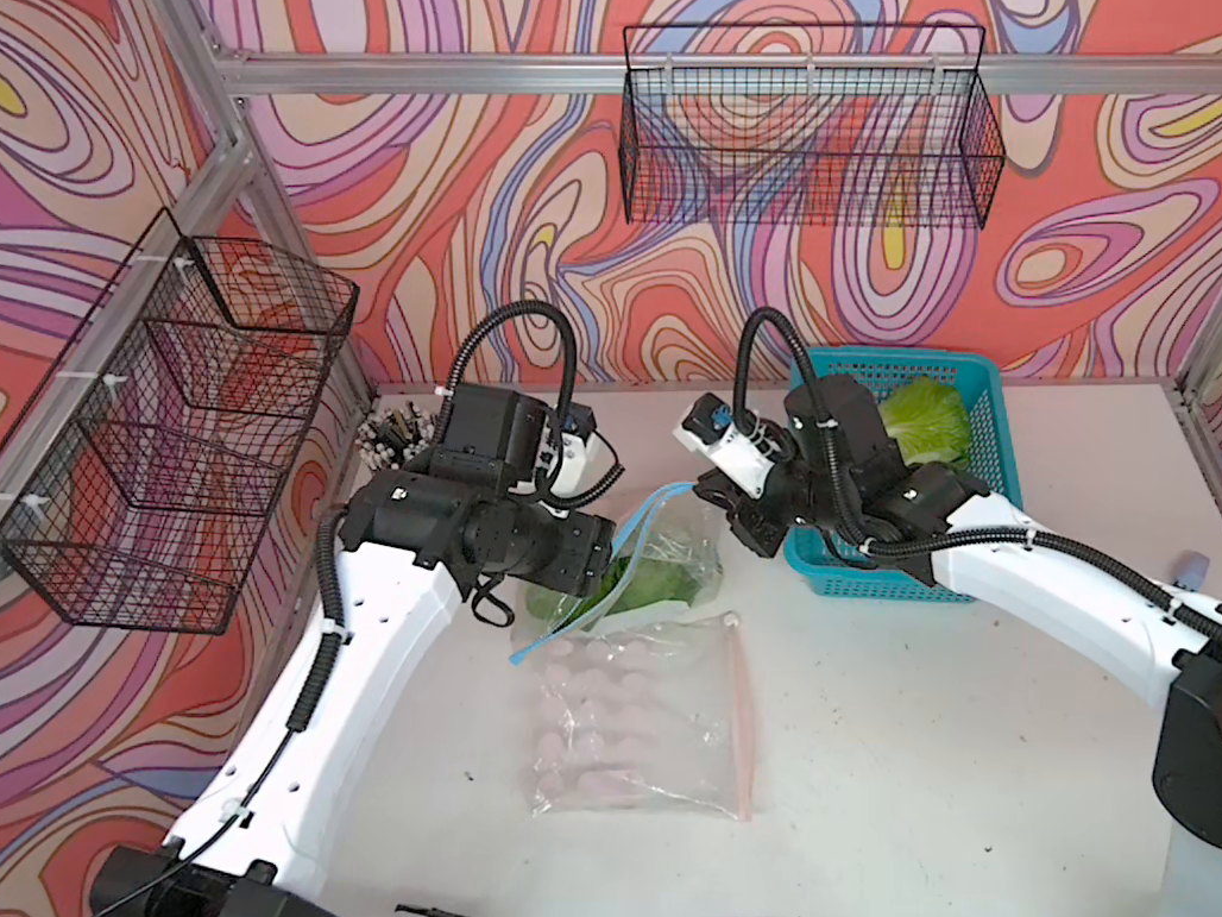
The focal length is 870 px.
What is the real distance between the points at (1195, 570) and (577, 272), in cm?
83.0
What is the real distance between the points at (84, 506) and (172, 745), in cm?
28.6
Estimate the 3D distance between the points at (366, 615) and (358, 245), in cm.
74.8
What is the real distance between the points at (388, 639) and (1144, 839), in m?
0.74
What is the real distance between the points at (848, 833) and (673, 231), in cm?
71.8
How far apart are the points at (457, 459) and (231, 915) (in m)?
0.29
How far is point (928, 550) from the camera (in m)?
0.60
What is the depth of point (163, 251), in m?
0.81
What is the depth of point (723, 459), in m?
0.73
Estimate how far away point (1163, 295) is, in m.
1.16
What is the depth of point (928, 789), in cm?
87.2
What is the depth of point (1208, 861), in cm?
55.6
